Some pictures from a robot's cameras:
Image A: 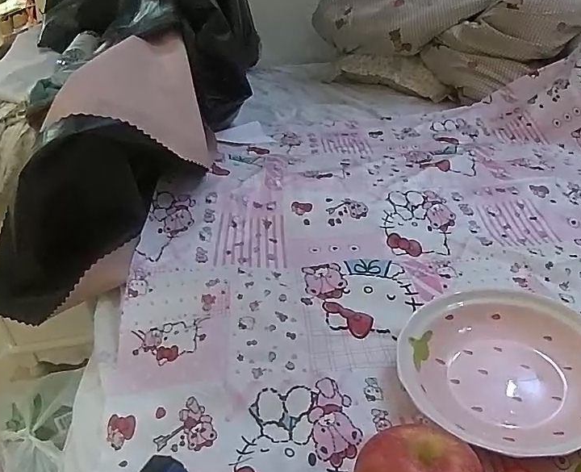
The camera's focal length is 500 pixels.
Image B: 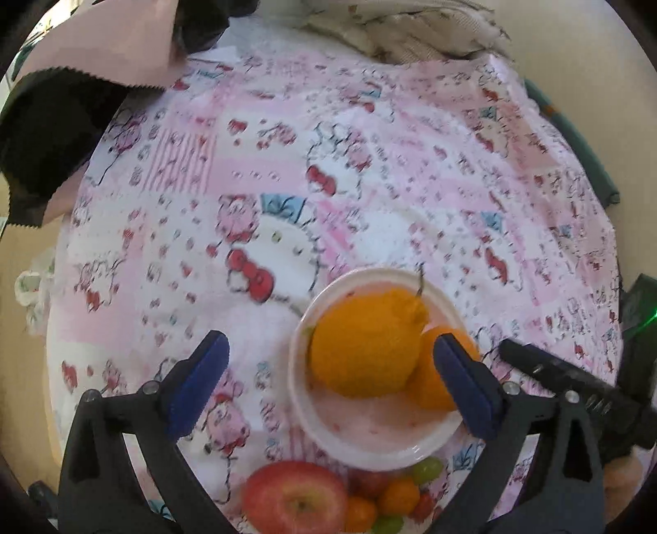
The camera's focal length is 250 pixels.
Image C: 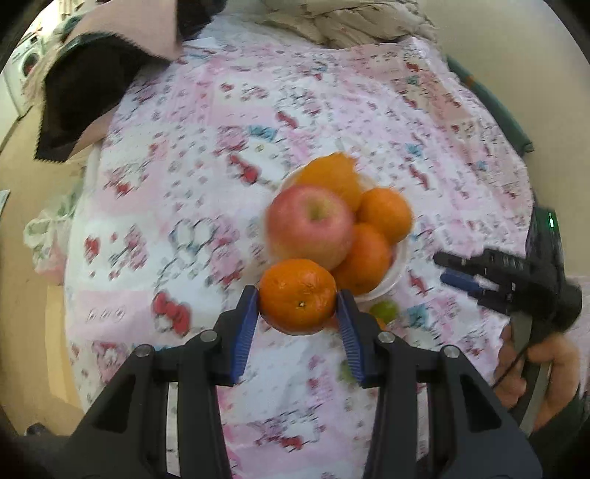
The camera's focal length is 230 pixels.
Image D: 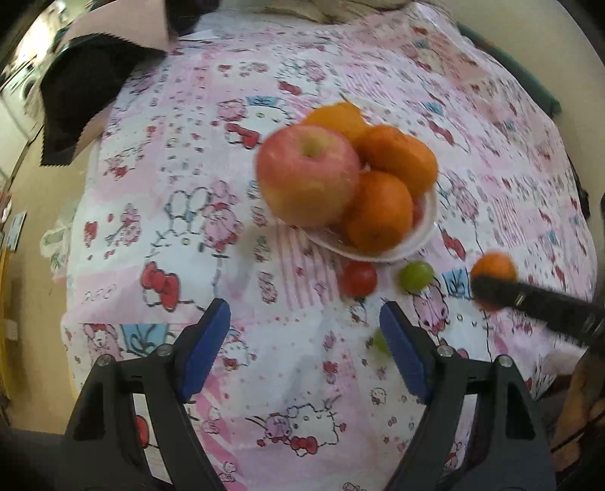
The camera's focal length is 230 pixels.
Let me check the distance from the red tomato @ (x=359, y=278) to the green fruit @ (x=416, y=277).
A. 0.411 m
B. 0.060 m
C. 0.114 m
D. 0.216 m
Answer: B
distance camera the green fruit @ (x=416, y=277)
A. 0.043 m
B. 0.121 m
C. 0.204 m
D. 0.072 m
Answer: C
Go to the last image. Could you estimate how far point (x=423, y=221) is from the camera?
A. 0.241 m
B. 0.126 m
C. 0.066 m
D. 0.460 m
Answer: A
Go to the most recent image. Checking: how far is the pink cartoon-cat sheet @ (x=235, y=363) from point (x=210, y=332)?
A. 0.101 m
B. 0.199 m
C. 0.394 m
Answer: A
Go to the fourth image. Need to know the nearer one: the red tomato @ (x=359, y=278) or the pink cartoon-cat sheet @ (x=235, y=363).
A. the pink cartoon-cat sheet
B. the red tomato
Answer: A
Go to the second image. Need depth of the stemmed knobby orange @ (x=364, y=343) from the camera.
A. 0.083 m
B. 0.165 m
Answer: B
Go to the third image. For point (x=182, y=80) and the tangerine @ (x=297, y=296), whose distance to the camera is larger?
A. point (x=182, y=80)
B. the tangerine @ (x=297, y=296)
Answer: A
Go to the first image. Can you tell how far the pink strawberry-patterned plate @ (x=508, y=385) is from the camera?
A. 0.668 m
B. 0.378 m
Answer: B
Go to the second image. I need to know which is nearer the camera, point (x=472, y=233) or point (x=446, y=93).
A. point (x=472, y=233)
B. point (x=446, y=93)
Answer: A
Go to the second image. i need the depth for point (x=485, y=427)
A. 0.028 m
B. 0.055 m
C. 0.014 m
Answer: B
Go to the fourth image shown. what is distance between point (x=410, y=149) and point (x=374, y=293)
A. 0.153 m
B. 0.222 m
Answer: A
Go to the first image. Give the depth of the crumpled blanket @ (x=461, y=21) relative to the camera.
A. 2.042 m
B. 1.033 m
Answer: B
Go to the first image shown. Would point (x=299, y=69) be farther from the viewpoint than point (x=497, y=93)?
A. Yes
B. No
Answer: A
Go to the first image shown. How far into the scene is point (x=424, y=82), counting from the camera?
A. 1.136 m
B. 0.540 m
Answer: A
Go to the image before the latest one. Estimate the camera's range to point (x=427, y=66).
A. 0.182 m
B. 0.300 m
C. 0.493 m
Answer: C
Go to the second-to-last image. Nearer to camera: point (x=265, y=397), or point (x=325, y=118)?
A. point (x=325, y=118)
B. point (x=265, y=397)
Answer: B
